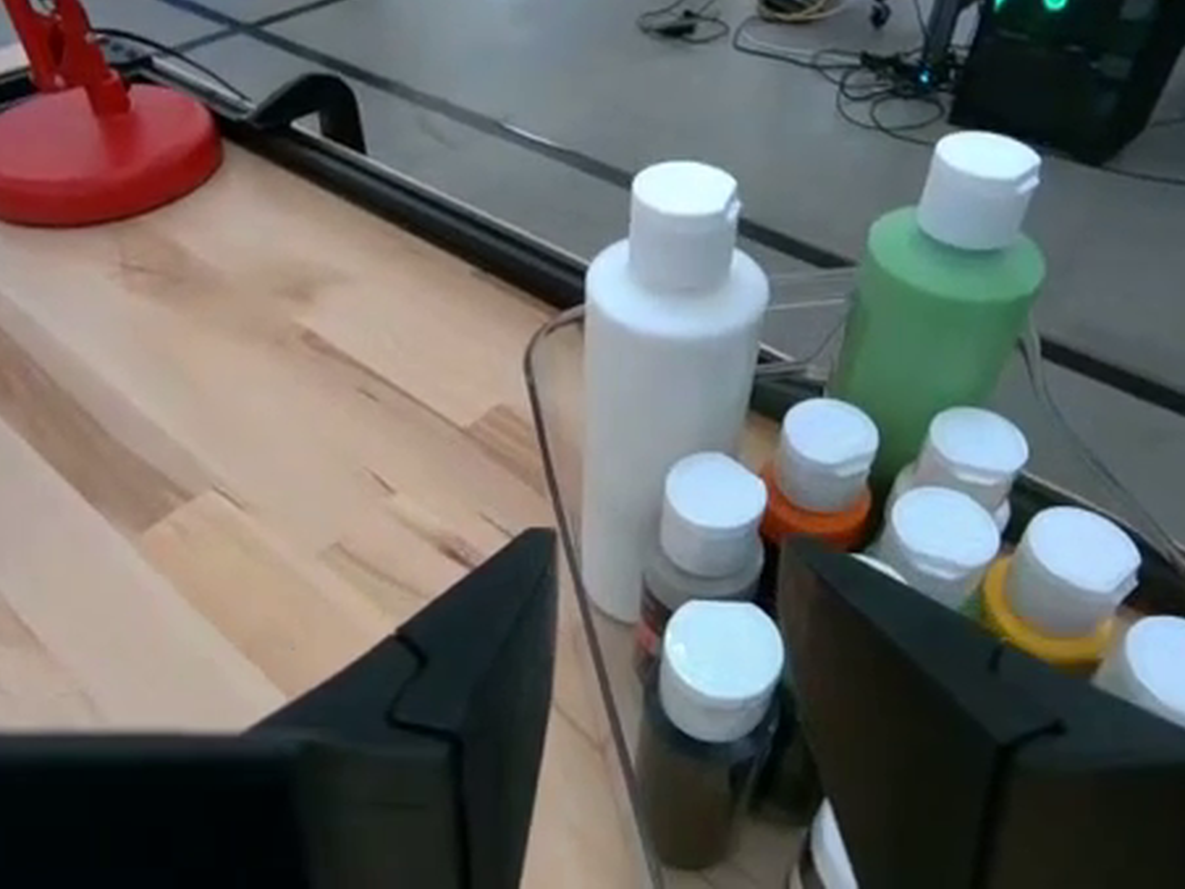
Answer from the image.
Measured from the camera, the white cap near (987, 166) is 22.0 cm away.
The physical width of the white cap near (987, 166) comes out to 2.6 cm.
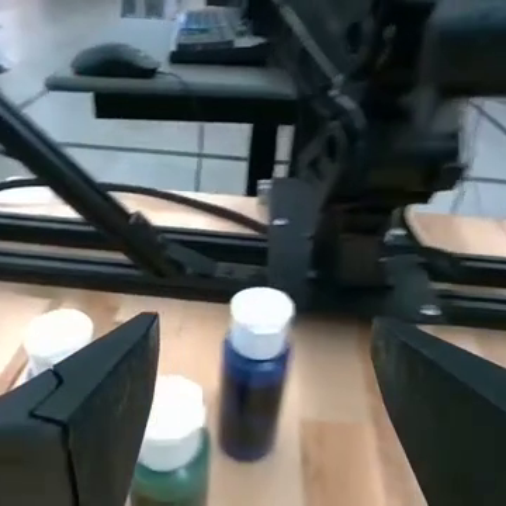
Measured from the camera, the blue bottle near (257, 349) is 20.5 cm away.
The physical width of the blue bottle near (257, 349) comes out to 3.0 cm.
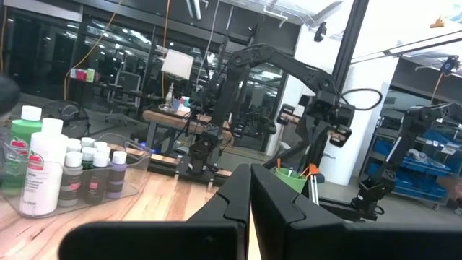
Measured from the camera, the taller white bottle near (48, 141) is 37.2 cm away.
